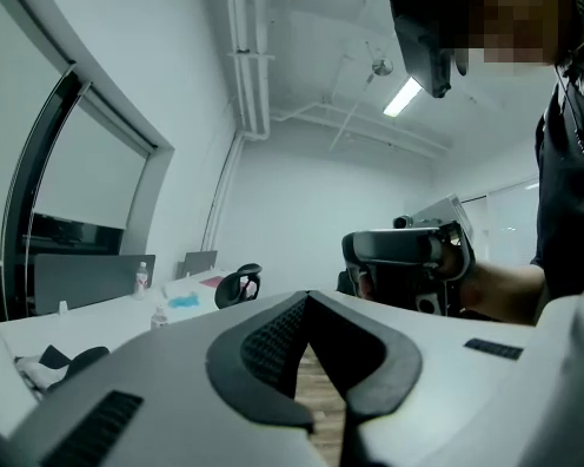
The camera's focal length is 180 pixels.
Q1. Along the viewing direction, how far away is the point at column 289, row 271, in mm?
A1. 2444 mm.

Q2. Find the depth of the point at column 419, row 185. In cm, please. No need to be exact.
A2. 277 cm.

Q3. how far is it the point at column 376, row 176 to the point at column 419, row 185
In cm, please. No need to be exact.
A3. 100 cm.

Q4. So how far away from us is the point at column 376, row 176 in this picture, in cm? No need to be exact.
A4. 266 cm.

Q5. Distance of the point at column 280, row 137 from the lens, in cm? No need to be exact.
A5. 251 cm.

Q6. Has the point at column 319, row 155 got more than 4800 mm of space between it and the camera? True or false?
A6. False.

